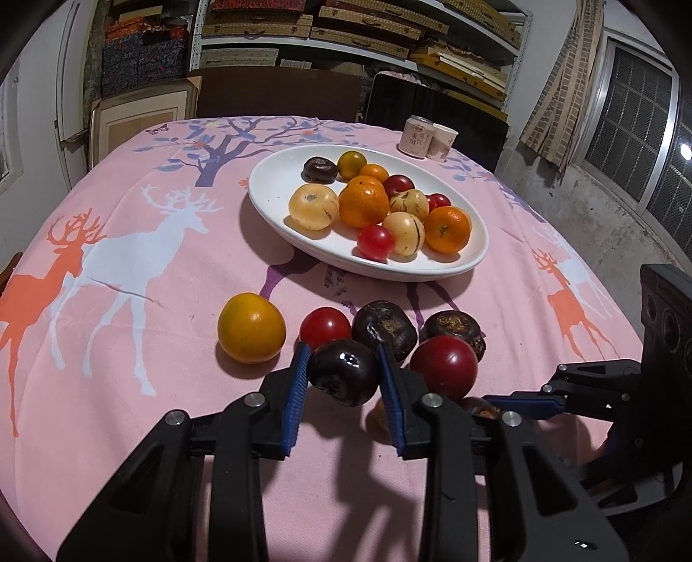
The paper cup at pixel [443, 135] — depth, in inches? 19.6 inches
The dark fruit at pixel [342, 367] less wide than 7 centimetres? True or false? true
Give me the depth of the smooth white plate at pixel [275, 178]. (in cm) 26.9 centimetres
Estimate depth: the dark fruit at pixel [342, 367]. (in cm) 10.3 centimetres
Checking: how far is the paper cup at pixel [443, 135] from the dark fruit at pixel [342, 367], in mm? 587 millimetres
